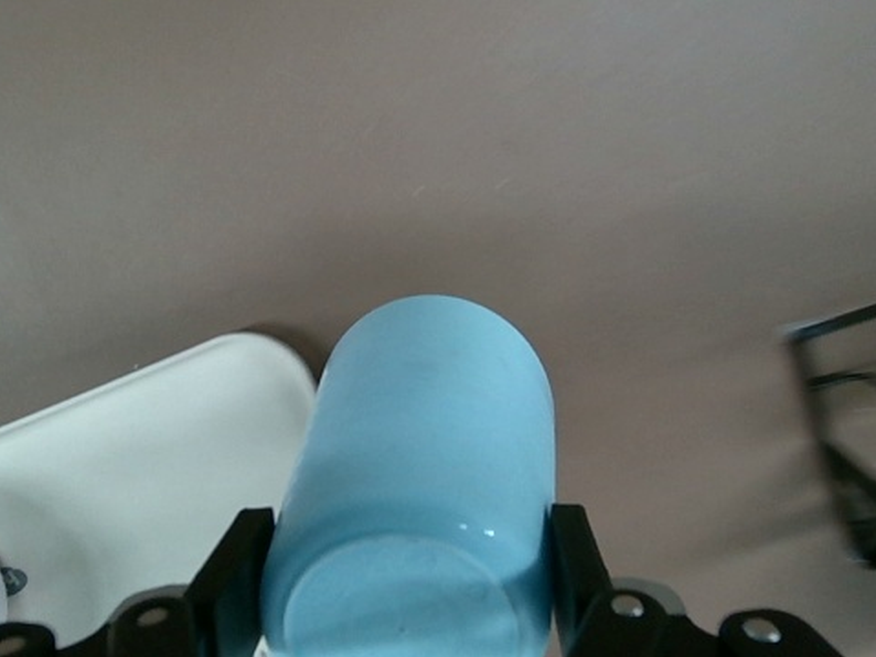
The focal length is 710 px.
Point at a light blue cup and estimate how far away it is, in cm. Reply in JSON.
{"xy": [405, 590], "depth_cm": 12.3}
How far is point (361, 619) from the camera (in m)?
0.124
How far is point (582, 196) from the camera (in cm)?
33.4
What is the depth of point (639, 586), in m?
0.119
